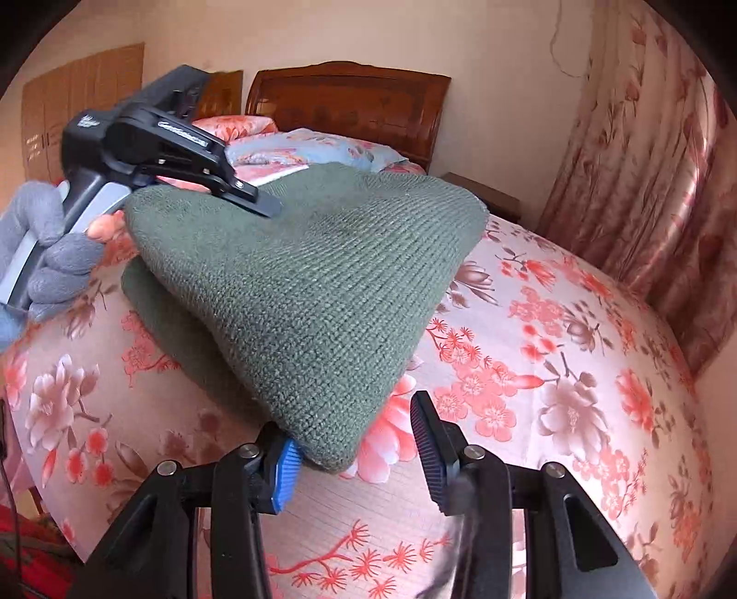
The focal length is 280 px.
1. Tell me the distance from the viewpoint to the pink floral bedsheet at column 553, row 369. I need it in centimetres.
roughly 19.0 centimetres
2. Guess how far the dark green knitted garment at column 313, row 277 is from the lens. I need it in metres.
roughly 0.116 metres
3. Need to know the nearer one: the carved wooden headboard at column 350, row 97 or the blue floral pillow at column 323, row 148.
the blue floral pillow
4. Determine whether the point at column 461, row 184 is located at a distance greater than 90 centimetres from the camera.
yes
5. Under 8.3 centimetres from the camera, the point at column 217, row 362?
no
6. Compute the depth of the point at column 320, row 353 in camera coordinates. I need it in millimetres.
roughly 98 millimetres
